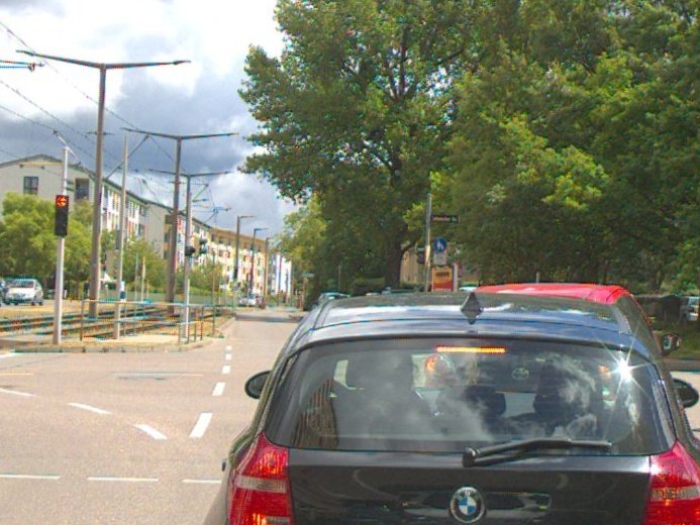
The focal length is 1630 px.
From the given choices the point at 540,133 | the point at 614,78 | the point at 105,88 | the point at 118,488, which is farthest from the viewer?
the point at 105,88

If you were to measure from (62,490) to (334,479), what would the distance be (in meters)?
6.88

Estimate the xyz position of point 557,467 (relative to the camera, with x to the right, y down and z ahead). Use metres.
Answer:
(0.57, 0.54, 4.44)

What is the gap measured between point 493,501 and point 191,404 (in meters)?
15.4

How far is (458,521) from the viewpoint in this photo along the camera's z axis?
177 inches

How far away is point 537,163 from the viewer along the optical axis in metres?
45.1

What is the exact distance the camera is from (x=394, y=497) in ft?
14.7

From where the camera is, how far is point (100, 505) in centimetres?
1052

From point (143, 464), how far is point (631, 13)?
3835 centimetres

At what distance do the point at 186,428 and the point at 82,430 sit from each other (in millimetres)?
1073

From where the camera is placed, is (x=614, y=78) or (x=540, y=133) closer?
(x=614, y=78)

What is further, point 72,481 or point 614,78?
point 614,78

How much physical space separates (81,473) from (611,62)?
3651 centimetres

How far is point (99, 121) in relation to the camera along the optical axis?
63507 millimetres

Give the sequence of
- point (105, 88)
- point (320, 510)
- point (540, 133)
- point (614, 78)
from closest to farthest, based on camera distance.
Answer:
1. point (320, 510)
2. point (614, 78)
3. point (540, 133)
4. point (105, 88)

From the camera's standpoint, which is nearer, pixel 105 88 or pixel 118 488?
pixel 118 488

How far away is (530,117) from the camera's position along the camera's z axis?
2075 inches

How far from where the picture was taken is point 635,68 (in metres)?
48.0

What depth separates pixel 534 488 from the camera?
14.6 ft

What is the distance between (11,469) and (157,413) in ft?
18.9

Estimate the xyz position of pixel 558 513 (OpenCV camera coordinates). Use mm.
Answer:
(575, 661, 4477)

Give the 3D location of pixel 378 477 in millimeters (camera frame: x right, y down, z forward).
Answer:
(79, 576, 4597)

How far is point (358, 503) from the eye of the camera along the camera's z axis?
178 inches
